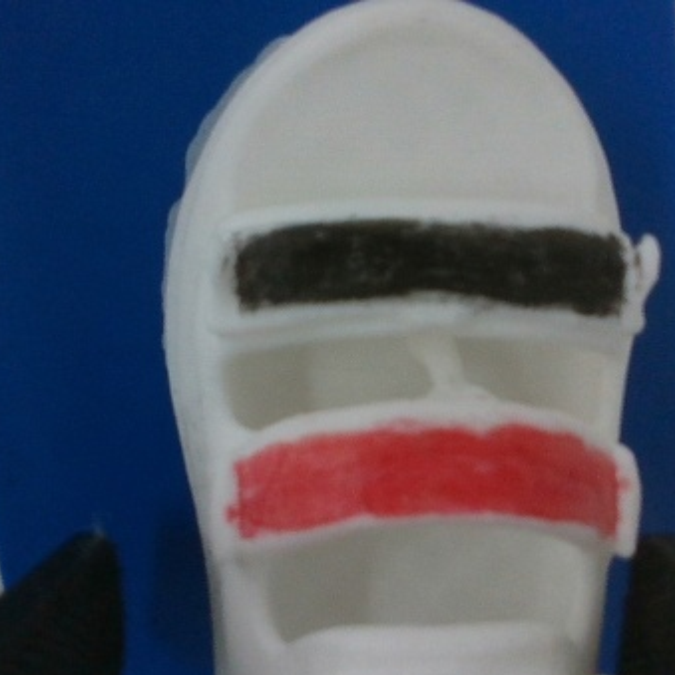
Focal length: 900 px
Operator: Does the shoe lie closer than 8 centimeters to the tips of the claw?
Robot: Yes.
